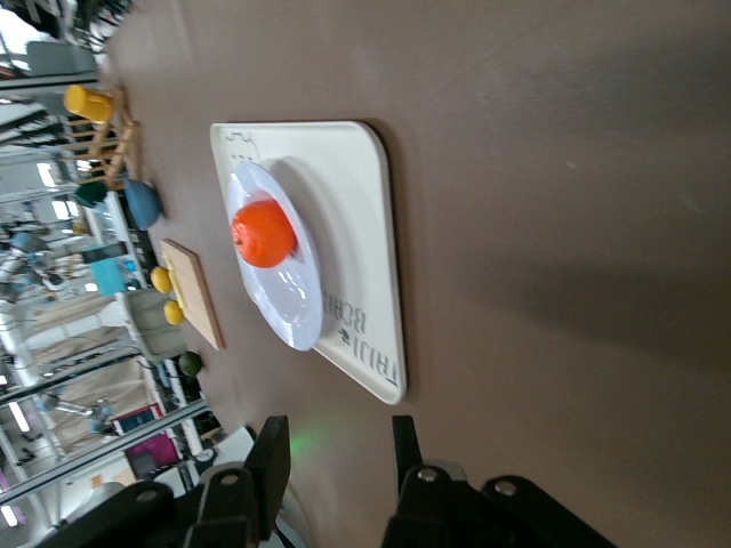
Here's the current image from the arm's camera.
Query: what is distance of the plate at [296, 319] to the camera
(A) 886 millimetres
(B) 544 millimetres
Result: B
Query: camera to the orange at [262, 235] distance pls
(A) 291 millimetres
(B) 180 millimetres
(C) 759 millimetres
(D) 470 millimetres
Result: D
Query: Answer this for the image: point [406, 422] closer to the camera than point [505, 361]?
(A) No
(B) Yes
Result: B
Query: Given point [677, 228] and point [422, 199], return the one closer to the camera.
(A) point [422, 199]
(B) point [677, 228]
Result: B
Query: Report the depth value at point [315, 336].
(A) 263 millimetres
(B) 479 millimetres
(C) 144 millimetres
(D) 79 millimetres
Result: B
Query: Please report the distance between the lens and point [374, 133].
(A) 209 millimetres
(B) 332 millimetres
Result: B
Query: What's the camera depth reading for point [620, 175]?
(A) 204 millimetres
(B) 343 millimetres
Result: A
